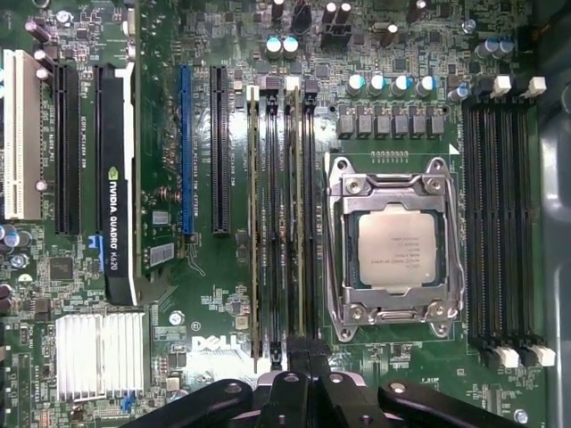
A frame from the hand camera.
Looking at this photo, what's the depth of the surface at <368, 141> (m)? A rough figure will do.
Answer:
0.20 m.
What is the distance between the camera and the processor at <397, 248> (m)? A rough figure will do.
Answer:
Somewhere near 0.19 m.
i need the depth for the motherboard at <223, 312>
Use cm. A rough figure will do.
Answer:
It's about 19 cm away.
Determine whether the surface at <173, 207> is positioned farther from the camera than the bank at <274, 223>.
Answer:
No.
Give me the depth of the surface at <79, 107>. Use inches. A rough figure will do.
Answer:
The depth is 8 in.
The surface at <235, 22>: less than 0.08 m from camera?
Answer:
No.
